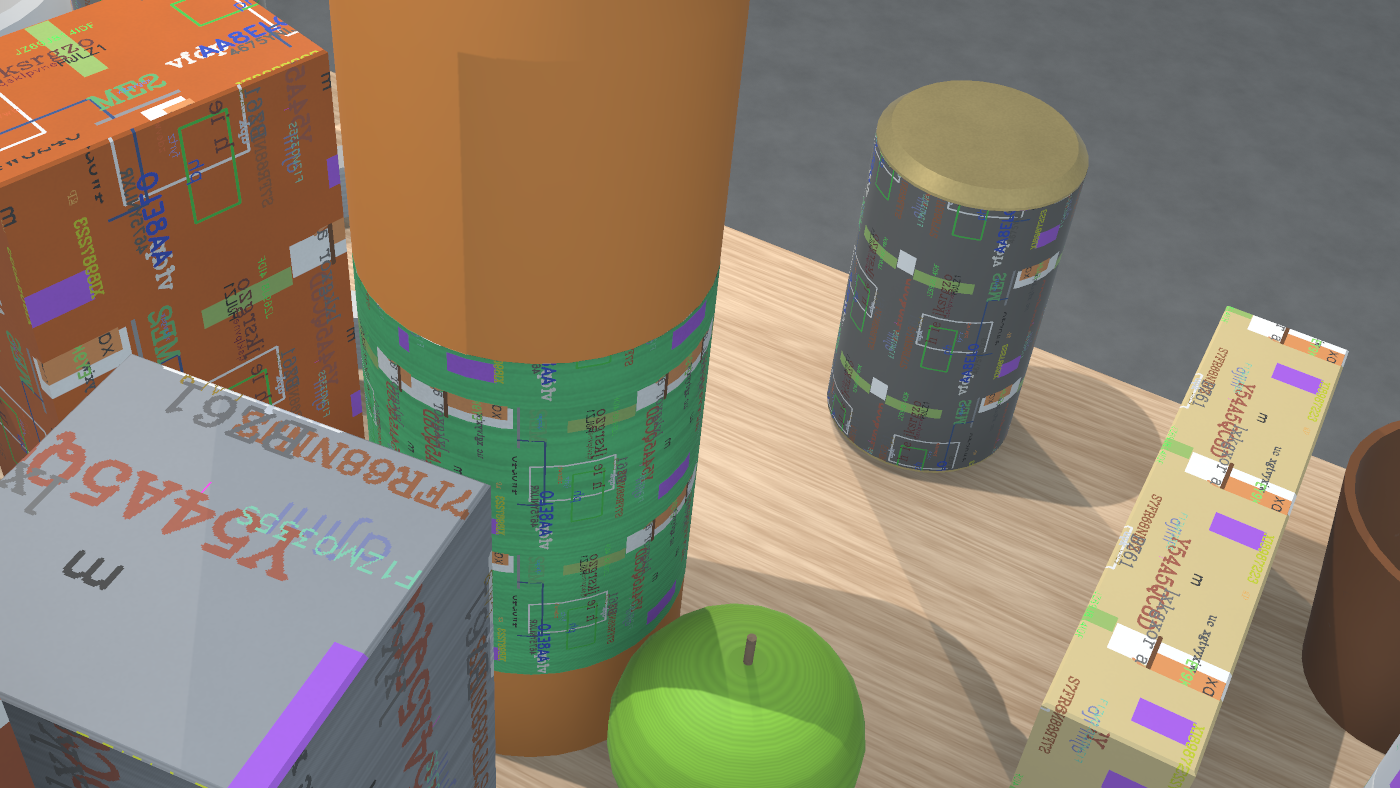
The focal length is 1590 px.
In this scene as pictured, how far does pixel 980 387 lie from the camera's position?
521 mm

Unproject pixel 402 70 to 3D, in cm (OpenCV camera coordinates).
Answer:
(-5.7, -6.2, 30.7)

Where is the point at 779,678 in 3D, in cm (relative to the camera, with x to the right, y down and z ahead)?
(2.0, 7.3, 40.7)

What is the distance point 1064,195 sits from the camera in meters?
0.475

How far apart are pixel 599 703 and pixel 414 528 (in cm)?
20.3

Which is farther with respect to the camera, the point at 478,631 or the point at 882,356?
the point at 882,356

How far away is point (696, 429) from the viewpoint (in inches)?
16.04

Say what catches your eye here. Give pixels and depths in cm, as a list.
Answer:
- can (952, 271): 48.6 cm

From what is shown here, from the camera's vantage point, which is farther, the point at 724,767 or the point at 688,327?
the point at 724,767

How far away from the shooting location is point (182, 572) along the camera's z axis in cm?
24.8

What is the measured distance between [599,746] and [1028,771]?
0.131 metres

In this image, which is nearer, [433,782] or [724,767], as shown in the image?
[433,782]

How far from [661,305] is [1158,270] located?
175.3cm

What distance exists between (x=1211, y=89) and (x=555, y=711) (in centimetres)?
210.4

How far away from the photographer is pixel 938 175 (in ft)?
1.546

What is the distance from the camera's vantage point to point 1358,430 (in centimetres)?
181.6

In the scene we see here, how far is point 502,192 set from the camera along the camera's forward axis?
31.8 centimetres

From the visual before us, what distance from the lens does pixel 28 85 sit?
1.333 ft
